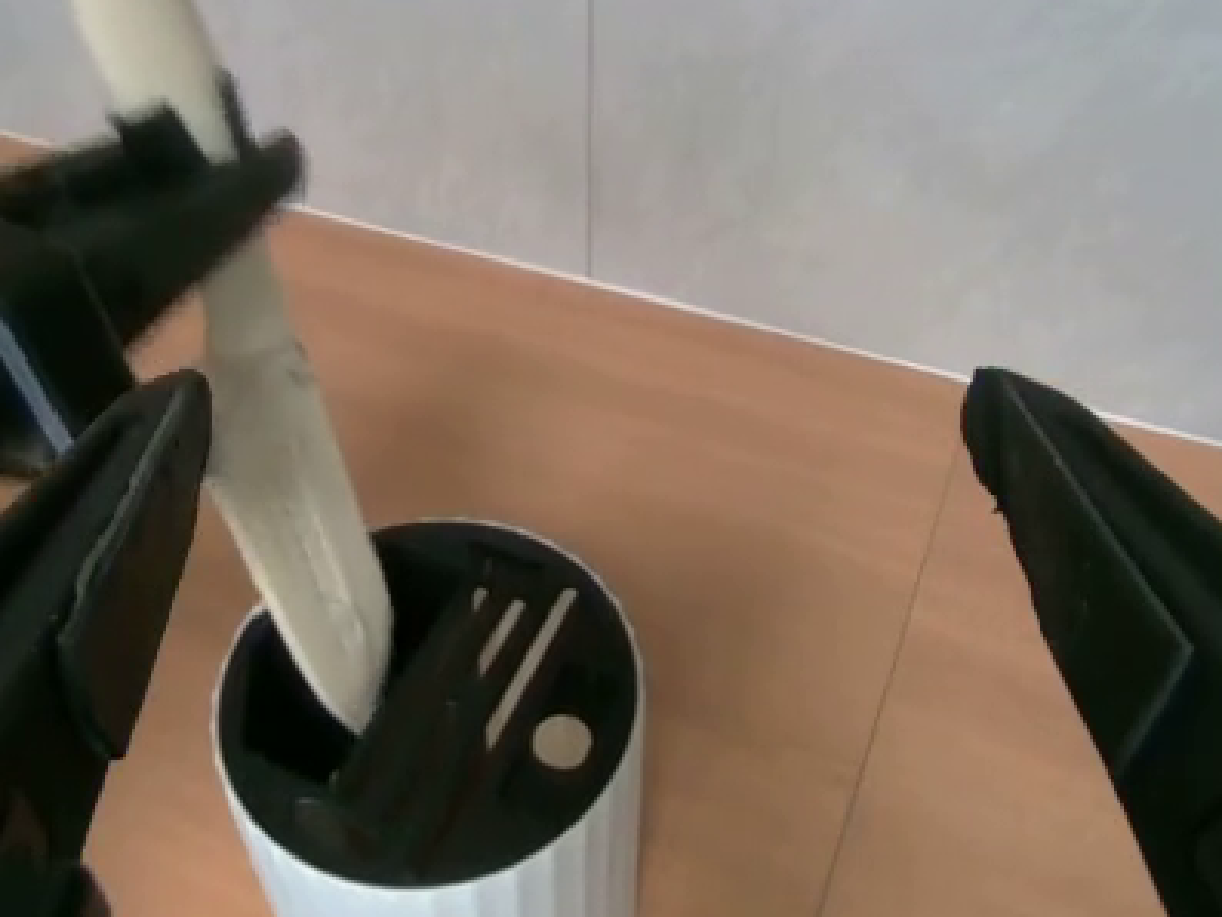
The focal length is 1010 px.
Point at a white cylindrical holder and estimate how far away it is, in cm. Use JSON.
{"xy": [438, 832], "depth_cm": 31.4}
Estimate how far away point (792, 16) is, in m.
0.640
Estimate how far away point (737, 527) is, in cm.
67.4
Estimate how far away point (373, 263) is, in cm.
92.8
